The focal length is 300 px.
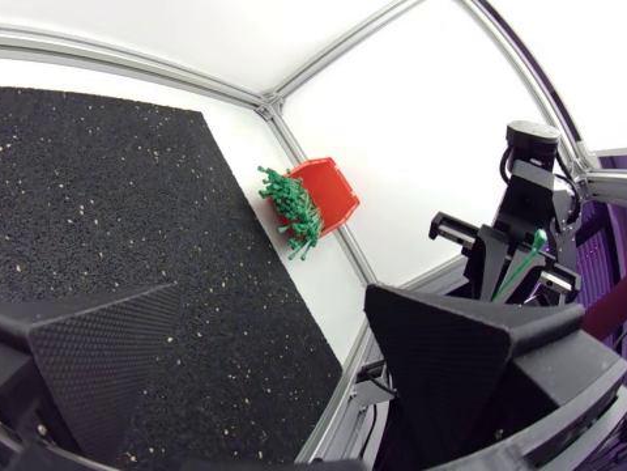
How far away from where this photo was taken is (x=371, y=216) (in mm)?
859

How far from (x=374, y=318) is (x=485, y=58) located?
0.892 meters

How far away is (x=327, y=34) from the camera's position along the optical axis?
0.701 meters

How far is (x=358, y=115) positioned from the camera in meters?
0.809

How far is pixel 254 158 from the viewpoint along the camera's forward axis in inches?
26.36

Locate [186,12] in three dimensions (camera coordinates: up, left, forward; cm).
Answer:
(40.7, 21.9, 39.1)

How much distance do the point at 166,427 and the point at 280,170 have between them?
0.659m

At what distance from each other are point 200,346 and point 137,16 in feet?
1.719

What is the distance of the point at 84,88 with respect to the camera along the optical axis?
30.1 centimetres

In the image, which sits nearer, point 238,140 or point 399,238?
point 238,140

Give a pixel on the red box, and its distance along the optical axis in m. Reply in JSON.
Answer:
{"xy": [331, 190], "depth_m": 0.740}

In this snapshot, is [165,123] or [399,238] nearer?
[165,123]

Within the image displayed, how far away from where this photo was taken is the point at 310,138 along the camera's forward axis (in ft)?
2.865

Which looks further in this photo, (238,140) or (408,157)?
(408,157)

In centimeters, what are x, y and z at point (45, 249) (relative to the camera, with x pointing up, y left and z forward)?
(-1.9, 24.3, 18.9)

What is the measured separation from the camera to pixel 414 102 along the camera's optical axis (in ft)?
2.450

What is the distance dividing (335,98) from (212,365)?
30.75 inches

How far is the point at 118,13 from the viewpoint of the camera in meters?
0.299
